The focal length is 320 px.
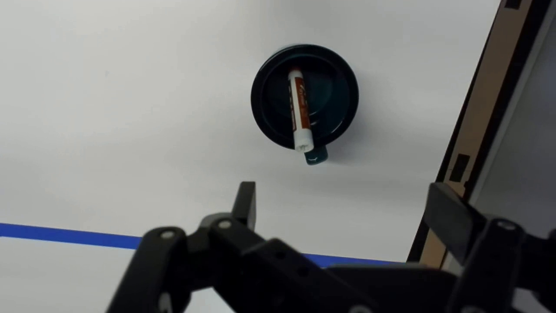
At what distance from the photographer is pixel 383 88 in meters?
0.393

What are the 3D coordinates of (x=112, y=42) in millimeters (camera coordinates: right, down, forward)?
(-193, -133, 367)

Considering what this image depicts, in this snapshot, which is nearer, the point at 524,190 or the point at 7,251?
the point at 7,251

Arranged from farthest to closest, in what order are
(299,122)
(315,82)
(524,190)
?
(524,190) → (315,82) → (299,122)

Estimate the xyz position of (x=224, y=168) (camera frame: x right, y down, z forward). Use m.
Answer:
(-0.075, 0.015, 0.432)

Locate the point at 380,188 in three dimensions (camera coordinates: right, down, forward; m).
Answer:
(0.141, 0.042, 0.447)

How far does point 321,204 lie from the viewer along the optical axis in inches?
17.98

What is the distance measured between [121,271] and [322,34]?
17.81 inches

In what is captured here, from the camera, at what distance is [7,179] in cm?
43.1

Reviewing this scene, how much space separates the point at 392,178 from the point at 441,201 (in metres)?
0.307

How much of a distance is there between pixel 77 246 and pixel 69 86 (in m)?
0.242

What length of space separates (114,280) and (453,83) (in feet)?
1.850

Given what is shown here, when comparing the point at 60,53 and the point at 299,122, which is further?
the point at 60,53

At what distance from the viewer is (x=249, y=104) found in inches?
15.66

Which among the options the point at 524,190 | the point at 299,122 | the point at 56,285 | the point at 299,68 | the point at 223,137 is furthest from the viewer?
the point at 524,190

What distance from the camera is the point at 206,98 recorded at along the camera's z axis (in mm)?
394

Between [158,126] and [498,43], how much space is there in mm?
1233

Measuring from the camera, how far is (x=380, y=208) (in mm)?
460

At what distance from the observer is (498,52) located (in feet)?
3.735

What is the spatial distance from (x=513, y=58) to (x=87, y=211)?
4.496 feet

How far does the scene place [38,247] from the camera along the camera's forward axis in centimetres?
47.5

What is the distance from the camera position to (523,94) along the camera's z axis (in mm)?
1123

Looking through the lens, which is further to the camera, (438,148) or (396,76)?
(438,148)
